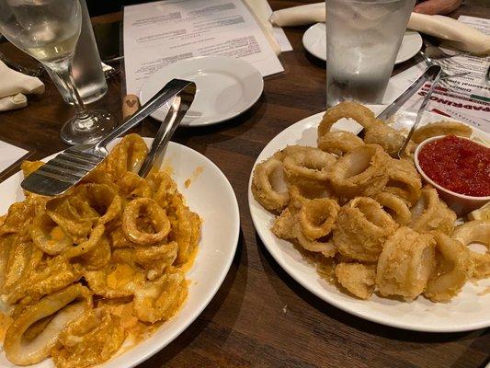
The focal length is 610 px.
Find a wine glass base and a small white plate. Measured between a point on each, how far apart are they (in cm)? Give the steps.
Wine glass base: pixel (87, 128), depth ≈ 73.8 cm
Small white plate: pixel (211, 86), depth ≈ 77.8 cm
Gap in the image plane ≈ 15.9 cm
Depth gap = 77.8 - 73.8 = 4.0 cm
Straight-line distance = sqrt(gap in the image plane^2 + depth gap^2) = sqrt(15.9^2 + 4.0^2) = 16.4 cm
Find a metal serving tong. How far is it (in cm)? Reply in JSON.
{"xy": [97, 151], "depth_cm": 60.4}
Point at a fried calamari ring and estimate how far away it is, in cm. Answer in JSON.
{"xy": [51, 328], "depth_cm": 51.2}
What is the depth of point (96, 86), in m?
0.798
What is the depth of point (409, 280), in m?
0.502
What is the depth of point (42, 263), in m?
0.543
